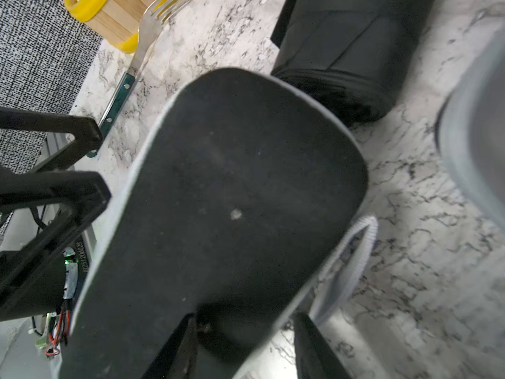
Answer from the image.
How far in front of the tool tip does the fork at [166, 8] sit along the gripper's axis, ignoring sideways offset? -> Estimated 0.269 metres.
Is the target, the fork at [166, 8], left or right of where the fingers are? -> Pretty sure it's left.
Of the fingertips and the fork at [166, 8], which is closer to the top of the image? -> The fork at [166, 8] is closer to the top edge than the fingertips.
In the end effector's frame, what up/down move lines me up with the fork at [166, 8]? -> Move 0.144 metres up.
